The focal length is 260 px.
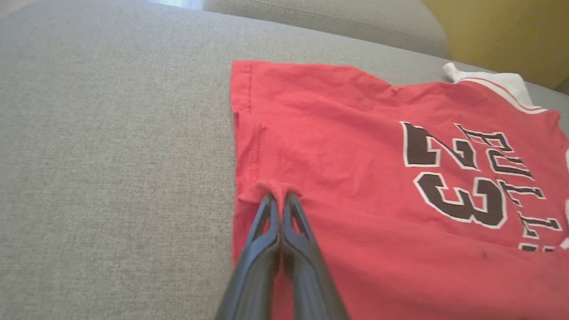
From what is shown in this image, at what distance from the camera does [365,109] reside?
0.243 meters

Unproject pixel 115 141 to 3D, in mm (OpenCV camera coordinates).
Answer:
(-119, -13, 177)

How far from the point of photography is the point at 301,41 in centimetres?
33.1

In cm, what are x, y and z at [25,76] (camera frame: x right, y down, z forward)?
(-21.5, -7.0, 20.3)

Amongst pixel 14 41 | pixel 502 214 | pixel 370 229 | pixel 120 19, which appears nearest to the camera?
pixel 370 229

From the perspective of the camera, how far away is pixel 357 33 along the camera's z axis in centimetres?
54.4

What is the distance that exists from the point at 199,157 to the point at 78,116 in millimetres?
97

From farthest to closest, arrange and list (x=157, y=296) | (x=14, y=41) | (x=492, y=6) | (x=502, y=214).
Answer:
(x=492, y=6)
(x=14, y=41)
(x=502, y=214)
(x=157, y=296)

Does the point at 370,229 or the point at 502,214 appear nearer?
the point at 370,229

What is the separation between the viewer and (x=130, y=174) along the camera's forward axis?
0.165 m

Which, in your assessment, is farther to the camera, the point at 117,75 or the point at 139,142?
the point at 117,75

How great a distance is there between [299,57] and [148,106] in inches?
6.78

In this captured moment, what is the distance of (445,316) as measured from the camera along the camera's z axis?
14.8cm

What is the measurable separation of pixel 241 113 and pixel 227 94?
36 mm

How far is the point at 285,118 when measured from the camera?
0.719 ft

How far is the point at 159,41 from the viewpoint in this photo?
0.871ft

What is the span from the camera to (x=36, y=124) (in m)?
0.174

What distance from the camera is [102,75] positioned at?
21.8 centimetres

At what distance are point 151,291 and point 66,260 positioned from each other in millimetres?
50

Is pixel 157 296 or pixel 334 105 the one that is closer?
pixel 157 296

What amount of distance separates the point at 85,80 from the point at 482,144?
0.367m

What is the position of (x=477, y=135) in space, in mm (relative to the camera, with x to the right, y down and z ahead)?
(197, -25, 263)
